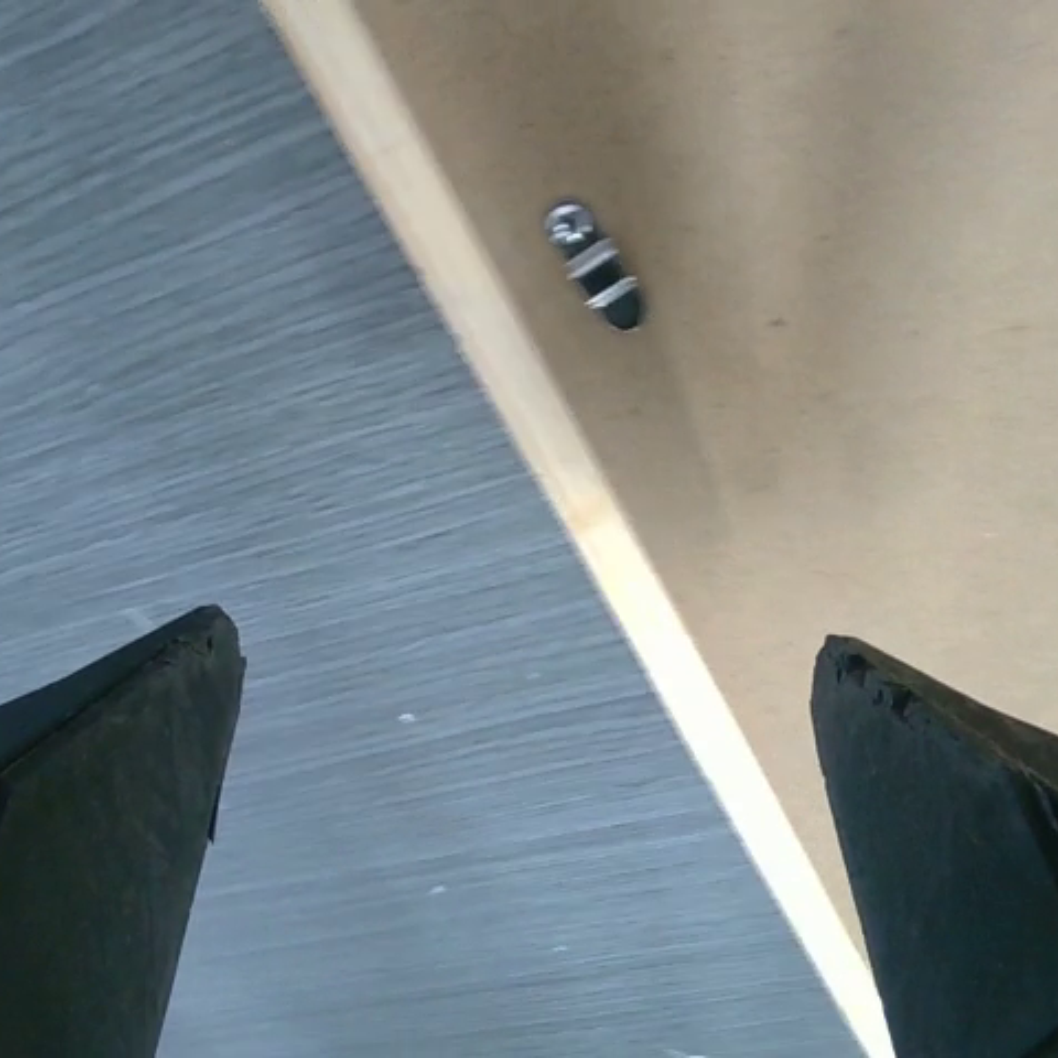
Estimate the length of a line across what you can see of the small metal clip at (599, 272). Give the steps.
True span ≈ 2.5 cm
Edge pixels: (555, 205), (635, 326)
Apparent span = √((635 − 555)² + (326 − 205)²) = 145 px
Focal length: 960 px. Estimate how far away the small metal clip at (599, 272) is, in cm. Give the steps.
Distance from the camera = focal length × true span / apparent span = 960 × 2.5 / 145 = 16.6 cm
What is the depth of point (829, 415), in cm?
17.8
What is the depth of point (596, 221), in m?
0.162
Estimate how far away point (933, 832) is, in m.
0.103
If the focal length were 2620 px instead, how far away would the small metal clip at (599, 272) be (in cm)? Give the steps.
Distance from the camera = focal length × true span / apparent span = 2620 × 2.5 / 145 = 45.2 cm
